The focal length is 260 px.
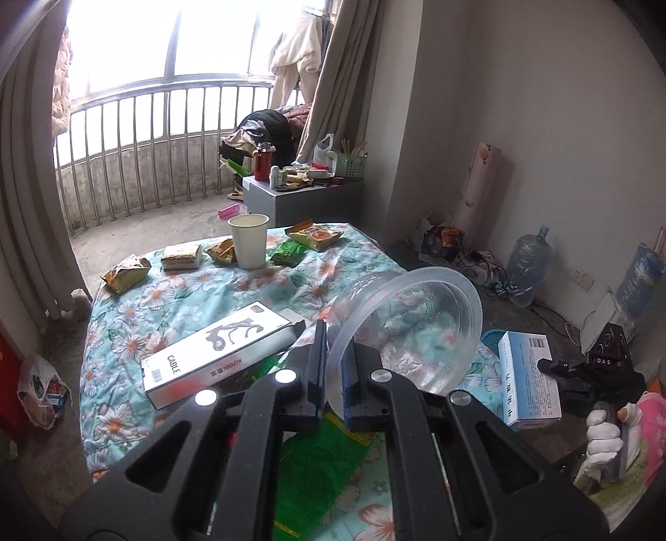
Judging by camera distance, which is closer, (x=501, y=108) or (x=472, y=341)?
(x=472, y=341)

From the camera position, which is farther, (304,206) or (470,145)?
(470,145)

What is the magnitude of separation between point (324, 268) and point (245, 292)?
148mm

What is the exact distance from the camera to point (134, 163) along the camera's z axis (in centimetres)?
149.3

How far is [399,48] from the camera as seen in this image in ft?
3.283

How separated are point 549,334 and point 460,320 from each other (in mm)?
1559

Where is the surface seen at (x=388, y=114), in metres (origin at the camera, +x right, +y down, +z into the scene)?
(0.303, -0.841, 1.238)

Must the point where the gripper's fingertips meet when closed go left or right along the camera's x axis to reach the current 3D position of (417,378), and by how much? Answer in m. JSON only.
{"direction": "right", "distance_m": 0.047}

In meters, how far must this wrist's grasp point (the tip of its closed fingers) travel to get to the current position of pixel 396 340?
0.036

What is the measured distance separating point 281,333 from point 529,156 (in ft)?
5.666

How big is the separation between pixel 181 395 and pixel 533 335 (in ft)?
1.431

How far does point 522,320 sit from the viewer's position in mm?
1151

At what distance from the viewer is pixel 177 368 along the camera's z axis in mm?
212

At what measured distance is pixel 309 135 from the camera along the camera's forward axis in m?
1.321

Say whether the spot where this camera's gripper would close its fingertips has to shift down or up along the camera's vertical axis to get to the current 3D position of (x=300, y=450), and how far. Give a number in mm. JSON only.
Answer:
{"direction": "down", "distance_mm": 139}

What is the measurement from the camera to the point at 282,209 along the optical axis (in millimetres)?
1095

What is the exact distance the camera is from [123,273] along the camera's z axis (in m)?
0.342

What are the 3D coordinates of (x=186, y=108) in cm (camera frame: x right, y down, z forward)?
(-121.1, -127.1, 153.9)

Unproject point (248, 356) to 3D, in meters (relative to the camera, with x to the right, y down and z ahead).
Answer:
(-0.092, 0.099, 0.251)

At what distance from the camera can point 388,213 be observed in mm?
1478

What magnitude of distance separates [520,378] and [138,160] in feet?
8.003

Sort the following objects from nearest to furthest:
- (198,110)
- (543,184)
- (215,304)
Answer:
(215,304), (543,184), (198,110)

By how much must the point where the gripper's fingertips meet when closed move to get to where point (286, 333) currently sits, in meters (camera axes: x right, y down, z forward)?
(-0.056, 0.044, 0.153)

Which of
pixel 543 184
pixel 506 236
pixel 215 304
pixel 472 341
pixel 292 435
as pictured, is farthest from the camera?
pixel 506 236

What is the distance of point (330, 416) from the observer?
0.225 metres

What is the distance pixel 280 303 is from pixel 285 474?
257 mm
